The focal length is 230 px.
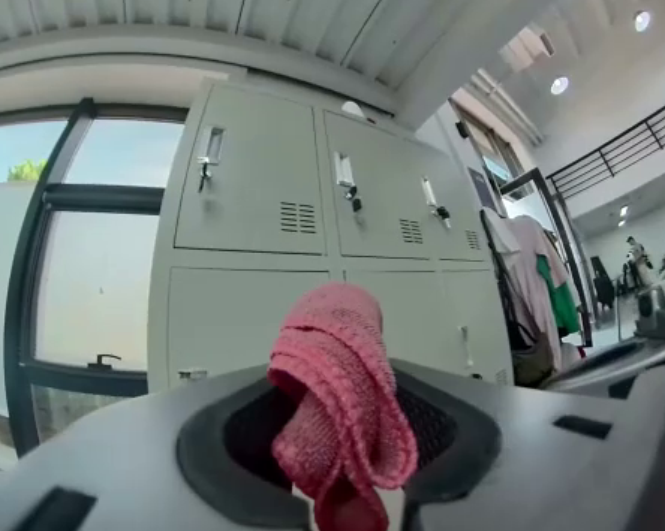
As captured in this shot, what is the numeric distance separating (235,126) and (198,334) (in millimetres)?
414

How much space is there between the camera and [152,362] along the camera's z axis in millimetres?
252

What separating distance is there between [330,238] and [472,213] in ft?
1.984

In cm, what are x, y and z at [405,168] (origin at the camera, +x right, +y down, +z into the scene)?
(21.6, -28.7, 61.5)

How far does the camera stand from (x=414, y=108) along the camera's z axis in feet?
4.614

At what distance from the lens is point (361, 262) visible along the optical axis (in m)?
0.450

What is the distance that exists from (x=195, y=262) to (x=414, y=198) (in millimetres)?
549

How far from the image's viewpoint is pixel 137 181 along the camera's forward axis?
0.893 metres

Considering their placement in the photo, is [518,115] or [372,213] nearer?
[372,213]

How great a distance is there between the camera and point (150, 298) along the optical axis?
10.76 inches

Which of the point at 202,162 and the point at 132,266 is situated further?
the point at 132,266

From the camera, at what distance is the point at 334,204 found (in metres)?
0.463

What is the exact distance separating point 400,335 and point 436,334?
0.364 ft

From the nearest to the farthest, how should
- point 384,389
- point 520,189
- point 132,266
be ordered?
point 384,389
point 132,266
point 520,189

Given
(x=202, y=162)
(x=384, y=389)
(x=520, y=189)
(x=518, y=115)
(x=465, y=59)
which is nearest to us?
(x=384, y=389)

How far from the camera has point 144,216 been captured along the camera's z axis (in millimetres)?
856

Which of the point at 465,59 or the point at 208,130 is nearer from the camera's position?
the point at 208,130

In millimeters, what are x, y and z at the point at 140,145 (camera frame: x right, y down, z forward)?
(-1097, -667, 943)

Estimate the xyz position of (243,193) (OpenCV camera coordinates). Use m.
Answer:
(-0.162, -0.130, 0.380)

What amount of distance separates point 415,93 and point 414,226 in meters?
1.427

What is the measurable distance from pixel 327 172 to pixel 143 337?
38.26 inches

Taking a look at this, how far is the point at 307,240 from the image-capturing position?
0.412 m

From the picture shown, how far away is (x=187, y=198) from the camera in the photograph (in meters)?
0.333
